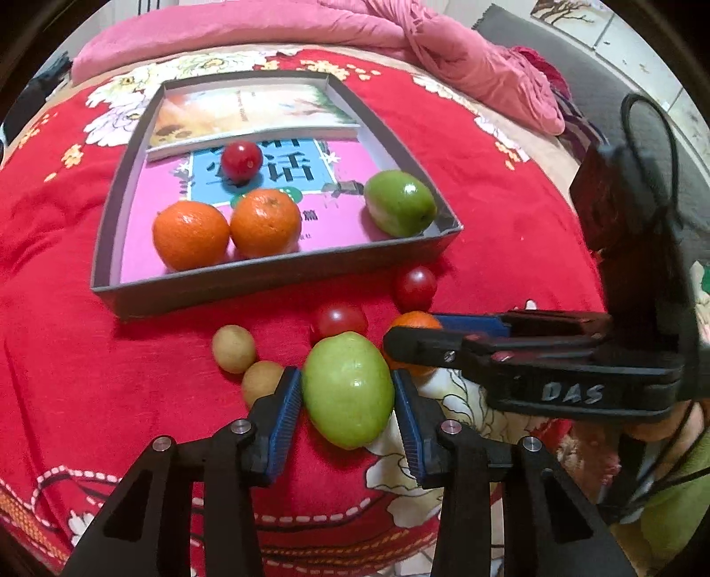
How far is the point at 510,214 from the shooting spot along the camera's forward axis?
0.251 meters

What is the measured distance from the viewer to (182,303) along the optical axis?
0.127m

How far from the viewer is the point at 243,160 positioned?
15.9cm

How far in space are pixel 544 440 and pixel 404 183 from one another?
225mm

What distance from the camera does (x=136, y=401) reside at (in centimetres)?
10.3

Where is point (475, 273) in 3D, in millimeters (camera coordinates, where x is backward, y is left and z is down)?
(-195, -97, -23)

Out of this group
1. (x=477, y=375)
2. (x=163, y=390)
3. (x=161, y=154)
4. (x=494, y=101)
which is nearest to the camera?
(x=477, y=375)

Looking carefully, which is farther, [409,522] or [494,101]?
[494,101]

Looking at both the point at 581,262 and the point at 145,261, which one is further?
the point at 581,262

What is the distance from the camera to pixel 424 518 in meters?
0.126

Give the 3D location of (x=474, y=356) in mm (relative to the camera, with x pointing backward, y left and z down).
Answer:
(-93, -46, 19)

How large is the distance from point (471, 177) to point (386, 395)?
0.896 feet

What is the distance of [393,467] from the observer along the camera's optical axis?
12.9 cm

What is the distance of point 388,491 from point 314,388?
0.078 metres

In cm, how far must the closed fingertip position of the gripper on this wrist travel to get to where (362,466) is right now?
5.2

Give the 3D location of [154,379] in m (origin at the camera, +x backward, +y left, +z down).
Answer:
(-0.111, 0.101, 0.039)

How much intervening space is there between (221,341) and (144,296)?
4.7cm

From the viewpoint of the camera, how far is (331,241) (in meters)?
0.173

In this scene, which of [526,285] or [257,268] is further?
[526,285]

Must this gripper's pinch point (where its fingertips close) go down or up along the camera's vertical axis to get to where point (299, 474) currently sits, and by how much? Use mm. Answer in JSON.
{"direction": "down", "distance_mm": 51}

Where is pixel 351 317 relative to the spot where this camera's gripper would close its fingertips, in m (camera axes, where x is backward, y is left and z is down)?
(-0.007, -0.001, -0.028)

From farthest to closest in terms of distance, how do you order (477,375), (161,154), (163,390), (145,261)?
(161,154) > (145,261) > (163,390) > (477,375)

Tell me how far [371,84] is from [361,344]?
401mm

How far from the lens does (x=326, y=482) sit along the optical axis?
0.118m

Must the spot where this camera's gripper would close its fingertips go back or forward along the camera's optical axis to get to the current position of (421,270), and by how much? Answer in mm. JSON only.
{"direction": "forward", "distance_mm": 37}

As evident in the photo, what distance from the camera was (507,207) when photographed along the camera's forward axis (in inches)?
10.09

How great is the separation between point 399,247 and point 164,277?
12.3 centimetres
